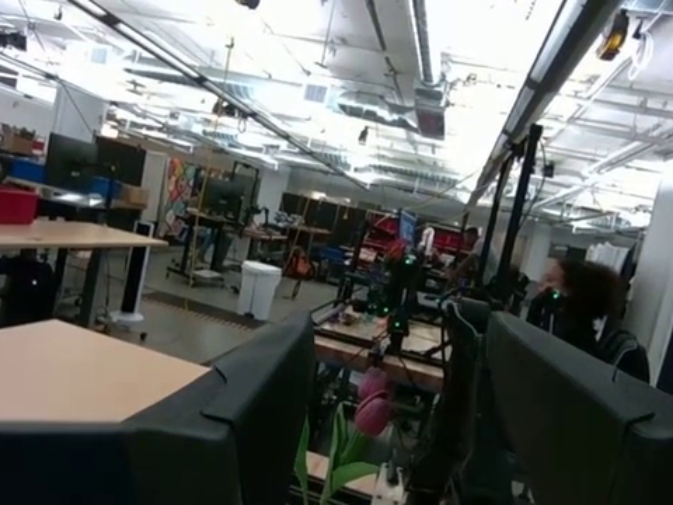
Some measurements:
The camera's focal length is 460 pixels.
Depth of pixel [439, 190] from the viewer? Answer in a sentence.
Answer: From the look of it, pixel [439, 190] is 5.64 m from the camera.
Which is closer to the camera if you compare pixel [328, 281] and pixel [438, 243]? Answer in a sentence.
Answer: Out of pixel [328, 281] and pixel [438, 243], closest to the camera is pixel [438, 243].
i need the depth for pixel [672, 77]
Tell me briefly.
Answer: The distance from the camera to pixel [672, 77] is 3.41 m.
I want to know how far pixel [579, 90] is from the camera. Answer in a sentence.
Answer: The estimated depth of pixel [579, 90] from the camera is 3.79 m.
Give me the direct distance from pixel [328, 281] to pixel [672, 77]. Tell me briefly.
Answer: Pixel [328, 281] and pixel [672, 77] sit about 4.08 m from each other.
Checking: how far is pixel [433, 472] from my camera right now? Answer in a sentence.
Answer: From the viewpoint of this photo, pixel [433, 472] is 0.71 m away.
Camera-to-pixel [352, 153] range? Tell me briefly.
Answer: The depth of pixel [352, 153] is 5.79 m.
